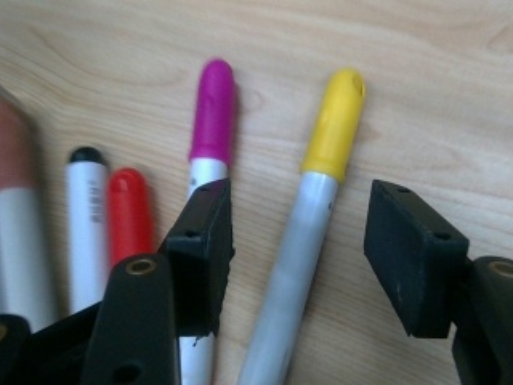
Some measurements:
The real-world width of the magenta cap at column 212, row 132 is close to 1.6 cm.
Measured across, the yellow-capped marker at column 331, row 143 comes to 1.6 cm.
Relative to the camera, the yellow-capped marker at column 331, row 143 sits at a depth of 13.3 cm.
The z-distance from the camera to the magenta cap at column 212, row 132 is 13.8 cm.
